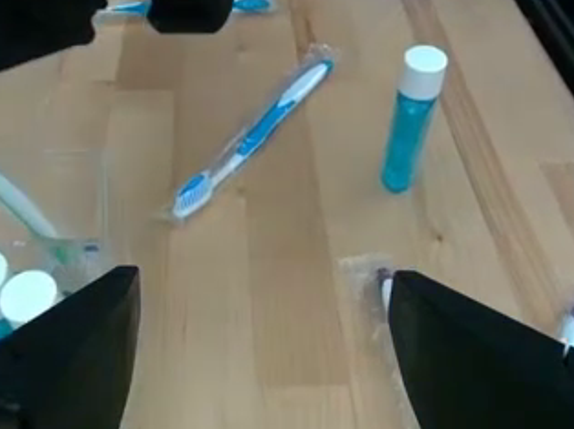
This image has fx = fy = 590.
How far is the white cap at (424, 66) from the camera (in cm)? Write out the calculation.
Actual span ≈ 2.8 cm
Edges: (419, 98), (428, 46)
Apparent span = √((428 - 419)² + (98 - 46)²) = 53 px
Depth = focal length · actual span / apparent span = 590 · 2.8 / 53 = 31.2 cm
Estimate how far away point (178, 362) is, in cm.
30.5
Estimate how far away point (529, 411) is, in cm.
6.7
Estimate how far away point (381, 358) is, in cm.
29.9
